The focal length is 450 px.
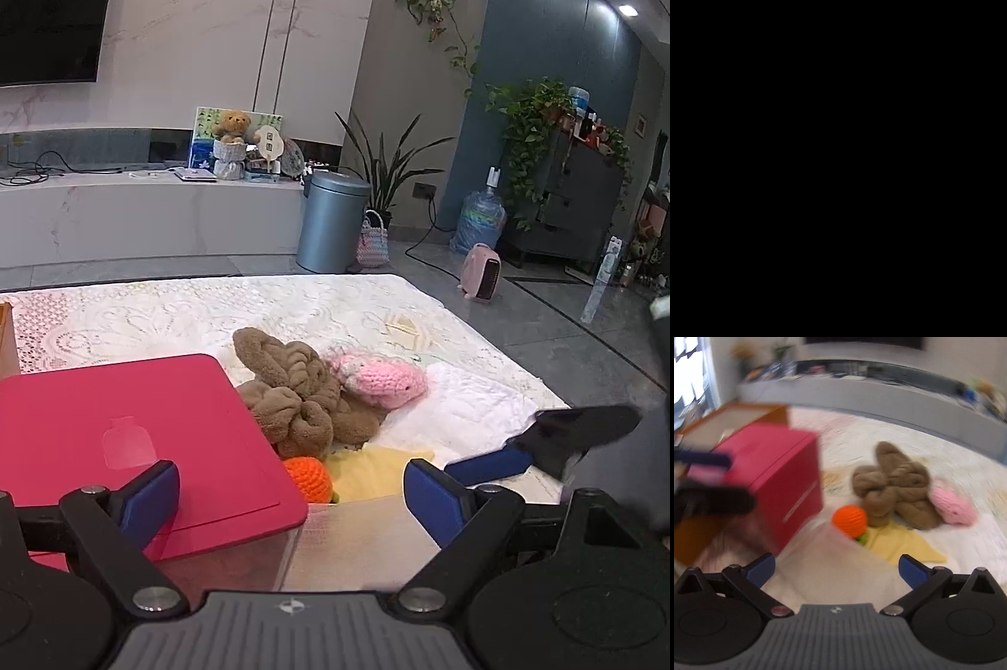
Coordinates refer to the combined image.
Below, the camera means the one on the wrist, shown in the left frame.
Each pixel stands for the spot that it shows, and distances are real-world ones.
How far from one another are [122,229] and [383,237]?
1127 mm

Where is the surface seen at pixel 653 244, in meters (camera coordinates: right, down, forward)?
(3.353, -0.985, 3.826)

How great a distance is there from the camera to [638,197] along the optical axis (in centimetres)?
367.7

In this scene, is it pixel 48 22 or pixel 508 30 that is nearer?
pixel 48 22

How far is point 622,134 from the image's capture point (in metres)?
3.106

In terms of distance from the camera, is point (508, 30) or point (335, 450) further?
point (508, 30)

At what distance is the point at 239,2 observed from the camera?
1482 millimetres

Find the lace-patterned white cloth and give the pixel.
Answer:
(181,312)

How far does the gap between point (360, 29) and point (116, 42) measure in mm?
1109

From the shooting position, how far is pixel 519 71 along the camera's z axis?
7.668 ft

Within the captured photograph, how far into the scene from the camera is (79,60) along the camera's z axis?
1.238 metres

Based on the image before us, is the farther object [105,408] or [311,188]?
[311,188]

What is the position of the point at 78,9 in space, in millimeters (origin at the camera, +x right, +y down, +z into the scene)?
(-872, -1197, 1118)

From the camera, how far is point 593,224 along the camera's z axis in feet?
9.881

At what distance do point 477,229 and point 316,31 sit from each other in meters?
1.425

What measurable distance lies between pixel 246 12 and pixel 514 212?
198.2 cm

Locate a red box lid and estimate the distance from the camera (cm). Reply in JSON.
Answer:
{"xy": [131, 440], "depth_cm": 17.0}

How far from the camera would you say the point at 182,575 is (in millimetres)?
134

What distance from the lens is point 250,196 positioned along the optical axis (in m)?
1.729
